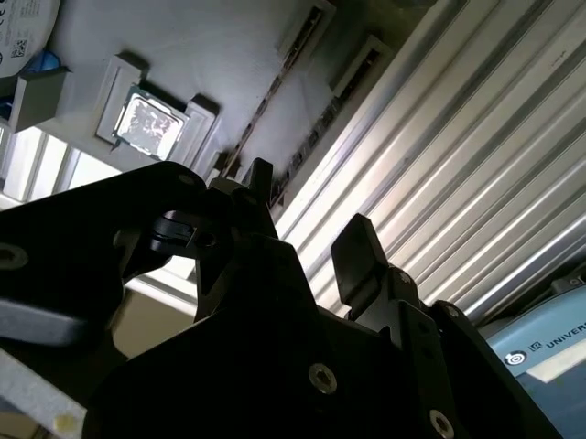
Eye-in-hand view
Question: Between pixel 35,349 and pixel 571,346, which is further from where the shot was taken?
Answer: pixel 571,346

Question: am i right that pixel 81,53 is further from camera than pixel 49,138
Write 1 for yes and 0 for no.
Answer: 0

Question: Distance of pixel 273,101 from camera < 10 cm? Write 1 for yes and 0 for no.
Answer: 0

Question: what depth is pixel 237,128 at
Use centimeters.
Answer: approximately 23.2 cm

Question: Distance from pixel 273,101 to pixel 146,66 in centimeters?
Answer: approximately 7.8 cm

